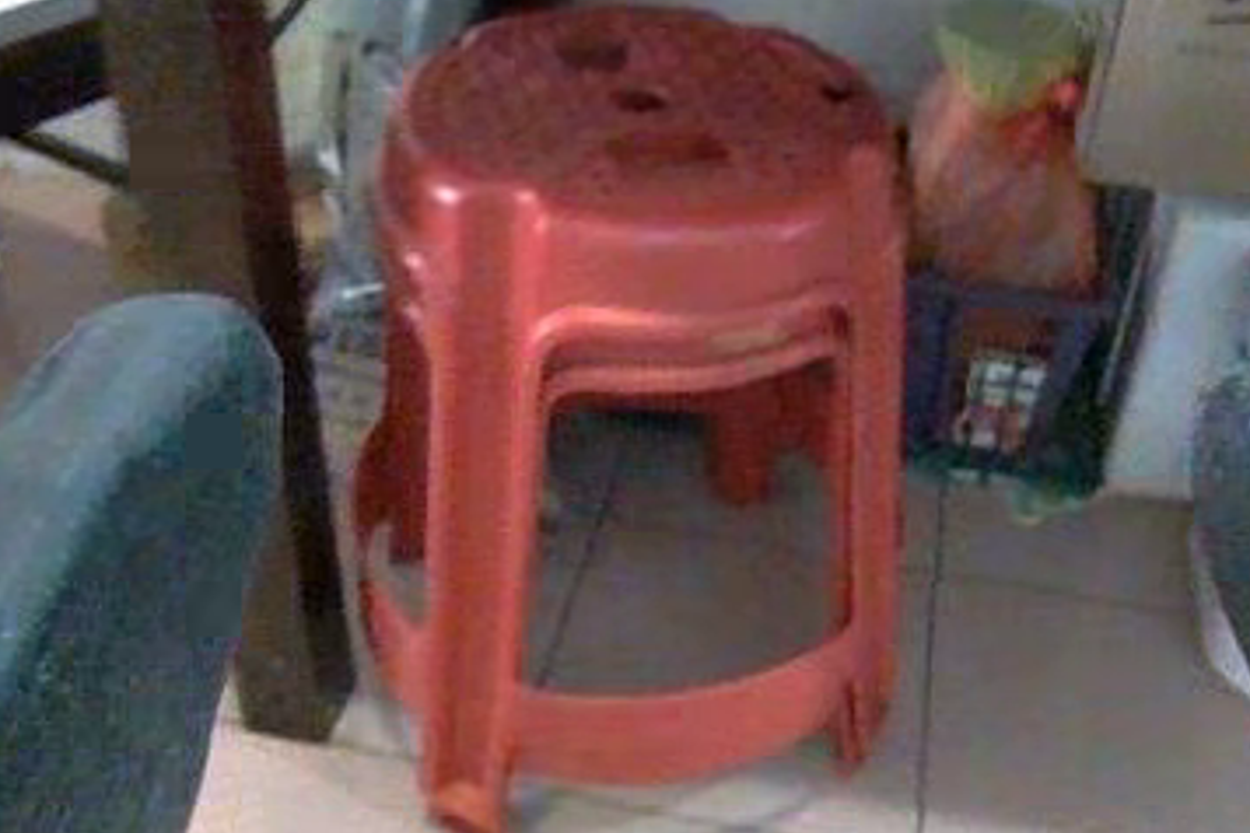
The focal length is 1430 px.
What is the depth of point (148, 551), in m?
0.08
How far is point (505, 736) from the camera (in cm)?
85.9
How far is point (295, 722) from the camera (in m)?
0.98
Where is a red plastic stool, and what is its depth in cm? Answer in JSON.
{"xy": [639, 204], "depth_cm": 72.9}
